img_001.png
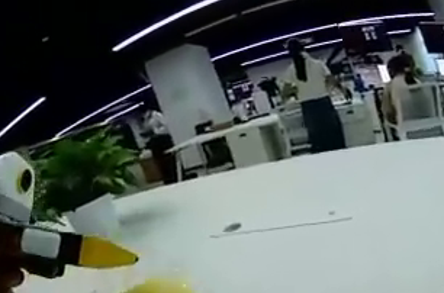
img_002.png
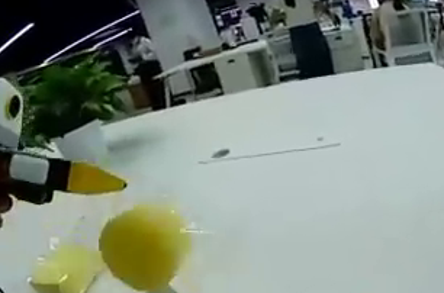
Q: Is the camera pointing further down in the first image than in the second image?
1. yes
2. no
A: 2.
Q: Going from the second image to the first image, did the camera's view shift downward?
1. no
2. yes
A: 1.
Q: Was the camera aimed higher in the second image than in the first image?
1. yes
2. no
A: 2.
